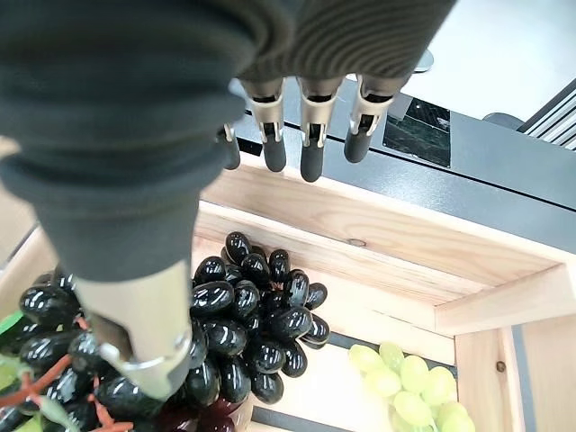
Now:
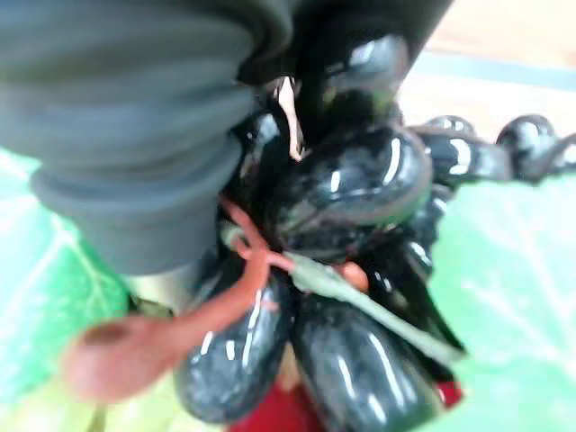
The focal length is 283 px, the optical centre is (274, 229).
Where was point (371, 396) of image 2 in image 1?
out of view
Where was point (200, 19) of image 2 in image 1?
on the gripper
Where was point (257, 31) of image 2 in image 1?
on the gripper
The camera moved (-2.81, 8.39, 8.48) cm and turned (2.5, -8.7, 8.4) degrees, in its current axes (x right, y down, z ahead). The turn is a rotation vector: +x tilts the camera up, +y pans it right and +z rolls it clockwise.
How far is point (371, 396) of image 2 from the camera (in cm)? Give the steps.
Same point in image 1: out of view, so can't triangulate
Depth ≈ 6.0 cm
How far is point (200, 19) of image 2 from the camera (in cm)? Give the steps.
Same point in image 1: it moves with the camera, so can't triangulate
Depth ≈ 3.9 cm
